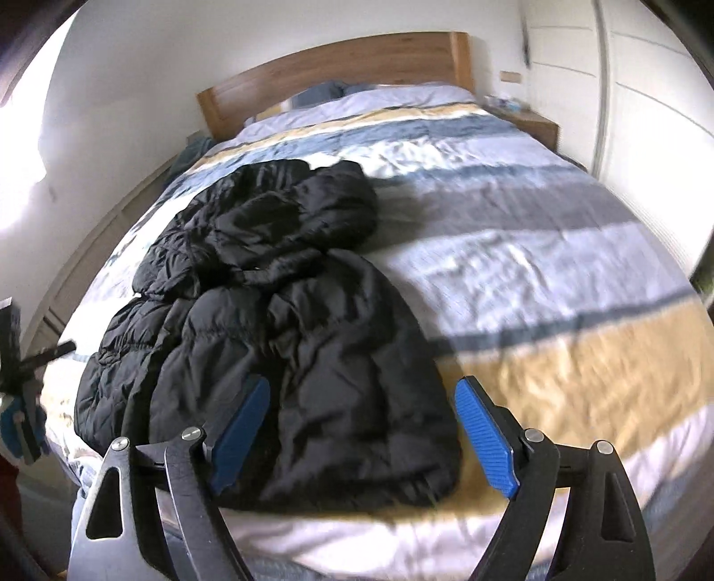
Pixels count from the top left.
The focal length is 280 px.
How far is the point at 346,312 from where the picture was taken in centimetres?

30.5

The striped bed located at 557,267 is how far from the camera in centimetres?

32.9

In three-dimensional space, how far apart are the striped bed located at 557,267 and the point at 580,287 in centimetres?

4.8

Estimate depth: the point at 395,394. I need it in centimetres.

22.8

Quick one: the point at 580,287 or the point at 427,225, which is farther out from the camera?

point at 427,225

